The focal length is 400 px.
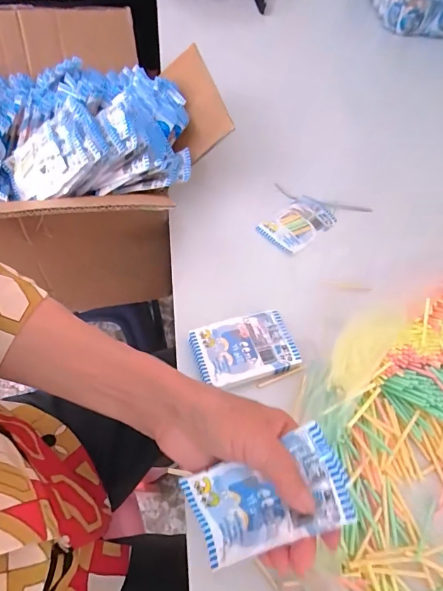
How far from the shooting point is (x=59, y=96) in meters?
0.550

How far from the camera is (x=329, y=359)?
1.353ft

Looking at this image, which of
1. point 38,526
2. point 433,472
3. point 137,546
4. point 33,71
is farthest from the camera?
point 33,71

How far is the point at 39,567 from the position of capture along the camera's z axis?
0.834 ft

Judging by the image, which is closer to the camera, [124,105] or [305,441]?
[305,441]

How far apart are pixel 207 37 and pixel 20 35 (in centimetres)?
66.2

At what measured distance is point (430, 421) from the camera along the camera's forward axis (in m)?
0.388

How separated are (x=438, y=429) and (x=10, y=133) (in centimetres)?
62.7

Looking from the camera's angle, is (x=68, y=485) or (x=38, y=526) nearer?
(x=38, y=526)

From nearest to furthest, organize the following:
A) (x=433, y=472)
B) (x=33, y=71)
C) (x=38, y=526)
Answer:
1. (x=38, y=526)
2. (x=433, y=472)
3. (x=33, y=71)

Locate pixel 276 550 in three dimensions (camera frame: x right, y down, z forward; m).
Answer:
(0.035, 0.164, 0.257)

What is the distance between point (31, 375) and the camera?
0.309 meters

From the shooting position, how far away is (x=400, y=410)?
39.5 cm

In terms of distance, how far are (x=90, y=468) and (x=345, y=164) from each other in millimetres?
1436

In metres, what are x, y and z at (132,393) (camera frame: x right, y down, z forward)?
(-0.063, 0.069, 0.280)

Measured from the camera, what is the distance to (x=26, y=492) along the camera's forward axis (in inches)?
10.26

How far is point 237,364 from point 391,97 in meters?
1.145

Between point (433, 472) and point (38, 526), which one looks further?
point (433, 472)

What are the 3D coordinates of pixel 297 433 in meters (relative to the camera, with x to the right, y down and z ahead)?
(0.051, 0.093, 0.268)

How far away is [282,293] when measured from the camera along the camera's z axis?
569 millimetres

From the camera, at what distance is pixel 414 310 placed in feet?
1.404

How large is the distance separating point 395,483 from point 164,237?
0.446 metres

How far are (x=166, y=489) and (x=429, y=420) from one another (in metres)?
0.770
